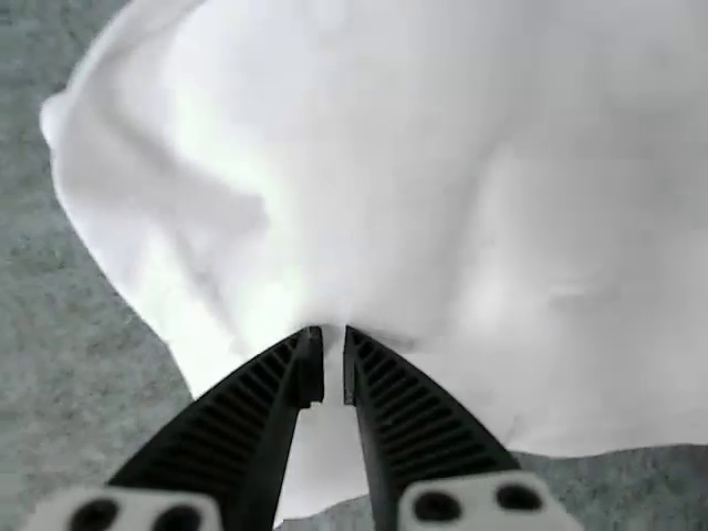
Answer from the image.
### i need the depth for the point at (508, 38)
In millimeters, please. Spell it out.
One hundred fourteen millimetres

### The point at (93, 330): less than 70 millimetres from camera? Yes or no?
No

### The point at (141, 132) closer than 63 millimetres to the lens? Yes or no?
No

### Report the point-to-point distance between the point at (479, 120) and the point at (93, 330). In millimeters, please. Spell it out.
One hundred nineteen millimetres

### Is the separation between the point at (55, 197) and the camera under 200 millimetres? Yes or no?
Yes

